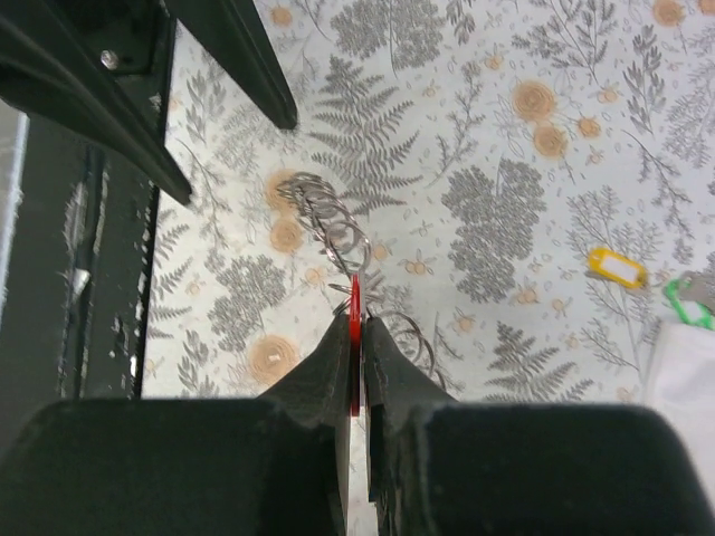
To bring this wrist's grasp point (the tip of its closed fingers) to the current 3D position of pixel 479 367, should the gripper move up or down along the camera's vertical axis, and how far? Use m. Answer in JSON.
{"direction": "down", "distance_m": 0.060}

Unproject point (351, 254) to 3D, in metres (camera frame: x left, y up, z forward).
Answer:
(0.009, 0.016, 0.376)

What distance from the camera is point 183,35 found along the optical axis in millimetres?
412

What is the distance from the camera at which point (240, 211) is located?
0.383 m

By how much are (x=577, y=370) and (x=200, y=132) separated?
38.7cm

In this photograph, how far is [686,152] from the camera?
38.6cm

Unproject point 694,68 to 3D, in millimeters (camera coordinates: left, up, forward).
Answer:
(-306, 188, 398)

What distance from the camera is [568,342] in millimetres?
362

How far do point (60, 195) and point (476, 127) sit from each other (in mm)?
376

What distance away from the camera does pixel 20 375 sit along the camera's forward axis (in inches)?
14.19

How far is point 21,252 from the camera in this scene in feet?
1.236

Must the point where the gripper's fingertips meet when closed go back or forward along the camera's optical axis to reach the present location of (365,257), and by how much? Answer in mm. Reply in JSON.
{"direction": "forward", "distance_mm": 225}

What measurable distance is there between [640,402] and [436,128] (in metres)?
0.287

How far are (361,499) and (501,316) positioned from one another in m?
0.186

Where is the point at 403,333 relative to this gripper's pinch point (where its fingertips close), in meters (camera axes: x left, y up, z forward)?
(-0.036, -0.031, 0.215)

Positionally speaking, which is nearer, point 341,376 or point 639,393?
point 341,376

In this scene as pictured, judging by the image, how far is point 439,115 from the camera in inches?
15.54

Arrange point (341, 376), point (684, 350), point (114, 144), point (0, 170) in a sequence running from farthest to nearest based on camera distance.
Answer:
1. point (0, 170)
2. point (684, 350)
3. point (114, 144)
4. point (341, 376)

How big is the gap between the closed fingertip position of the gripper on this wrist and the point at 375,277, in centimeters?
22.4

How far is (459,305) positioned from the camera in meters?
0.368

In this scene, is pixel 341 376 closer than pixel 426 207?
Yes

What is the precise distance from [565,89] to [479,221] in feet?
0.494

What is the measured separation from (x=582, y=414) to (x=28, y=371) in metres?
0.446

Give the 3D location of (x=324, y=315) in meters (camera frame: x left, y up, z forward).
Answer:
(0.031, -0.036, 0.368)

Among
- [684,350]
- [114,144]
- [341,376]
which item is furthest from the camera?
[684,350]

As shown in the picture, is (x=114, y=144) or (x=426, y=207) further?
(x=426, y=207)

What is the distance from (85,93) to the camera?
0.114 meters
